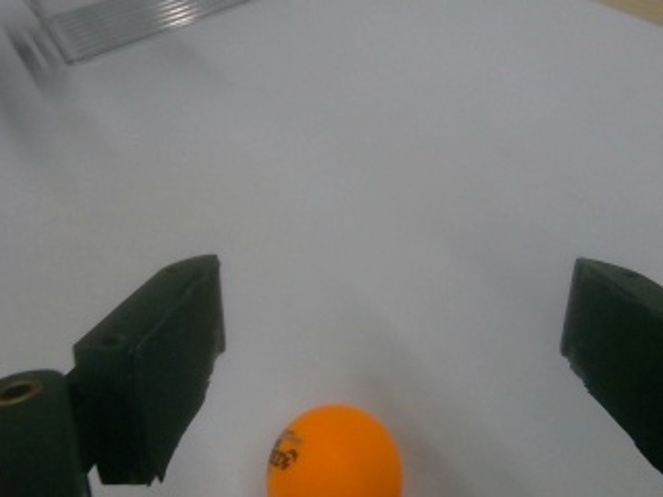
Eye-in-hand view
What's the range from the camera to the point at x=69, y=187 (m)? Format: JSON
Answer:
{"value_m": 0.260}
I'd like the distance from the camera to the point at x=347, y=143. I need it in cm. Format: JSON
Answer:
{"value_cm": 26.7}
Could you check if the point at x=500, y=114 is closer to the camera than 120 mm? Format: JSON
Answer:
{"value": false}
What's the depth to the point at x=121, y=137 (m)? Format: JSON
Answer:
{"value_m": 0.286}
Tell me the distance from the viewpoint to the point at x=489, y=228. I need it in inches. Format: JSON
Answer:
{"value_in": 8.6}
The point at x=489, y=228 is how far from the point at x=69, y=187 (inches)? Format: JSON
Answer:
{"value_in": 9.1}
